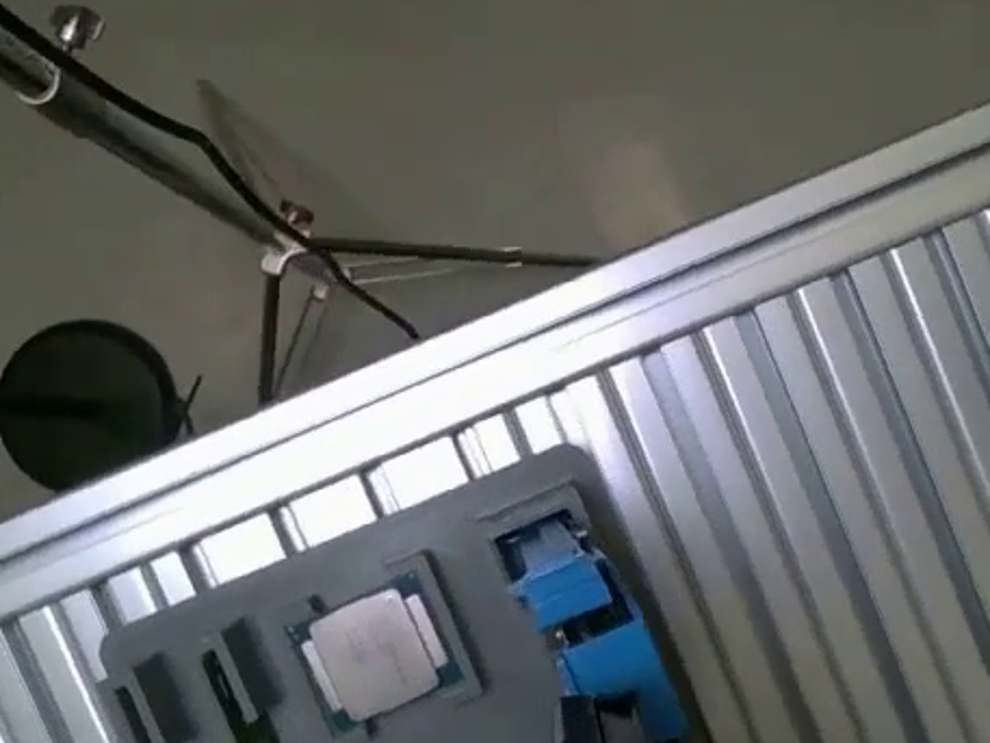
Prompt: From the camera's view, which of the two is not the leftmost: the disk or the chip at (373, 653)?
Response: The disk

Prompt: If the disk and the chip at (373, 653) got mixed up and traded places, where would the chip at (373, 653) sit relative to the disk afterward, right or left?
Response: Right

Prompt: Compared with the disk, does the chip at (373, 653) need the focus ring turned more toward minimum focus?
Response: No

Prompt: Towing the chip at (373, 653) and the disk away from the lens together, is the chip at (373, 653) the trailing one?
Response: No

